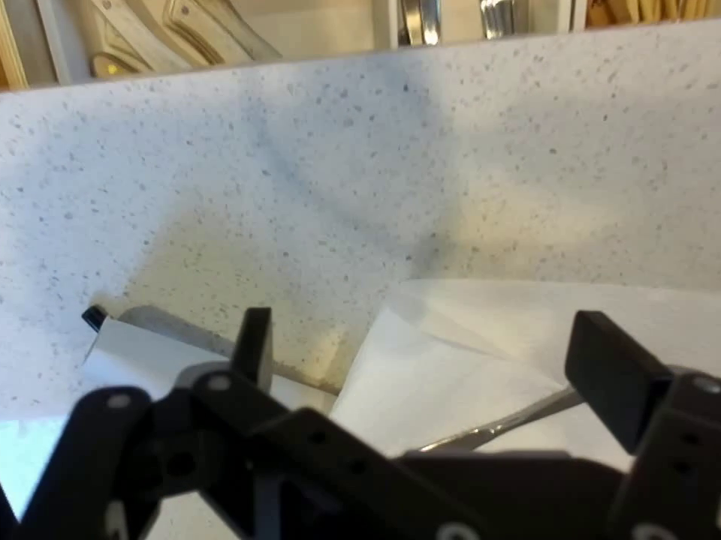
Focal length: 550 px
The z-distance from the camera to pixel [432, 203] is 33 cm.
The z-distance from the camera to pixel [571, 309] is 36 cm.
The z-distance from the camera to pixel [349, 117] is 30 cm.
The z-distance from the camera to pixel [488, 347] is 37 cm.
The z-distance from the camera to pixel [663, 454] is 9 cm.
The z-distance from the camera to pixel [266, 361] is 13 cm.
